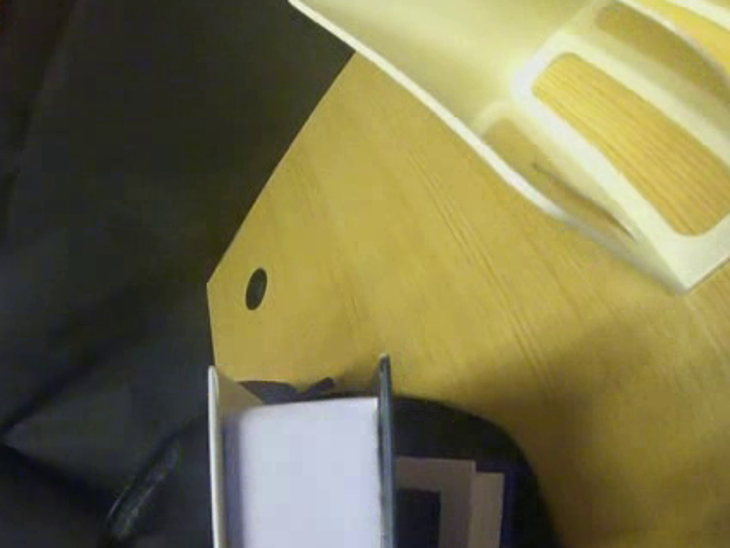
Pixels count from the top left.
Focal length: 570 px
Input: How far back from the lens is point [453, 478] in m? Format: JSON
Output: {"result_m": 0.256}
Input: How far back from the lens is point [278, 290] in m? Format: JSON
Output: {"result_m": 0.621}
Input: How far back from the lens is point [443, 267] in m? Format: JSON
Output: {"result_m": 0.401}
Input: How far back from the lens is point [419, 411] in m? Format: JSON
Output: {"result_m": 0.357}
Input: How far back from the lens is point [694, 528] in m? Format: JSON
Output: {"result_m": 0.200}
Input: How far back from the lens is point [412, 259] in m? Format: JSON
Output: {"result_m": 0.432}
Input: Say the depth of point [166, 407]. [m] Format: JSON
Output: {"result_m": 0.935}
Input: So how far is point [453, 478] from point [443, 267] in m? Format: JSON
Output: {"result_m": 0.188}
